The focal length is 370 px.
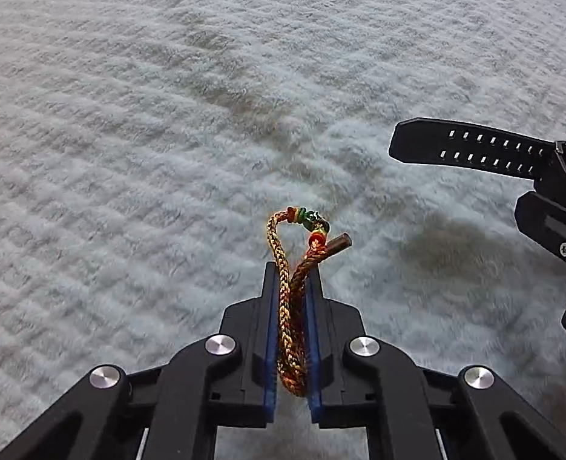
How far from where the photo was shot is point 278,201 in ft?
0.528

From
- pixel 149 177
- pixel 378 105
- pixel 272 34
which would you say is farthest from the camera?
pixel 272 34

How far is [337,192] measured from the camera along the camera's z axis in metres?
0.163

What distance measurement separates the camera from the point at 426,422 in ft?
0.180

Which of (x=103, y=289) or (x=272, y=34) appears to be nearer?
(x=103, y=289)

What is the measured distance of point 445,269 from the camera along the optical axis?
0.150 m

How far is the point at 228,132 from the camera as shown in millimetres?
175

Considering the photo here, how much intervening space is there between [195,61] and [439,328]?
18.8 cm

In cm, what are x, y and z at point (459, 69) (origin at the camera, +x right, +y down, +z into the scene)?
(11.8, -10.3, 20.9)

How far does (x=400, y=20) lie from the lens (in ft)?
0.744

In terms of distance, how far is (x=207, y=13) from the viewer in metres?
0.214

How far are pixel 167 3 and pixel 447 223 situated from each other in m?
0.233

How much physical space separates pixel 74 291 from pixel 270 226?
89mm

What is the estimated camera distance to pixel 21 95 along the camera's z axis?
0.181 metres

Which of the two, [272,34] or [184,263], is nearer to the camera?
[184,263]

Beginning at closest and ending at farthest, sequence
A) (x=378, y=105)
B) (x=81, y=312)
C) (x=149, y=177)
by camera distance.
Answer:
(x=81, y=312), (x=149, y=177), (x=378, y=105)

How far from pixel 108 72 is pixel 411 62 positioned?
0.189 m

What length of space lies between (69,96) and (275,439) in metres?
0.205

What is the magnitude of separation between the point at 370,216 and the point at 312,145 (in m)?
0.044

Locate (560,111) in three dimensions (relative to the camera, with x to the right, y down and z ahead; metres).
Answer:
(0.201, -0.078, 0.202)

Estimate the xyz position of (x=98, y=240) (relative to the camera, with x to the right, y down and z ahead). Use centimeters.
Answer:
(-8.1, 0.7, 14.9)

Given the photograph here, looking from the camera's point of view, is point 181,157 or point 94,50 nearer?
point 181,157

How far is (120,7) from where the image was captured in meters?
0.218
